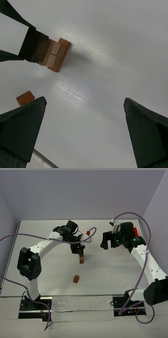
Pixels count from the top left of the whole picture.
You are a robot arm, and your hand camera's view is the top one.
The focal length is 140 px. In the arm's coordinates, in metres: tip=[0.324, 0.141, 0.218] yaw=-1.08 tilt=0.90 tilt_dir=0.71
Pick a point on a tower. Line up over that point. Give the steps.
Tower: pixel (57, 54)
Where the gripper would land: (110, 90)
Error right in the image ≈ -0.122 m
Error up in the image ≈ 0.089 m
Image right, in the arm's axes = (cos(yaw), sin(yaw)) = (cos(-1.08), sin(-1.08)) = (0.471, -0.882)
Image up, in the arm's axes = (-sin(yaw), cos(yaw)) = (0.882, 0.471)
Move = error right * image right + error up * image up = -0.122 * (0.471, -0.882) + 0.089 * (0.882, 0.471) = (0.021, 0.150) m
New position = tip + move = (0.324, 0.141) + (0.021, 0.150) = (0.345, 0.291) m
Distance to move = sqrt(0.021^2 + 0.150^2) = 0.151 m
Lined up before the move (within 0.02 m)? 0.151 >= 0.02, so no
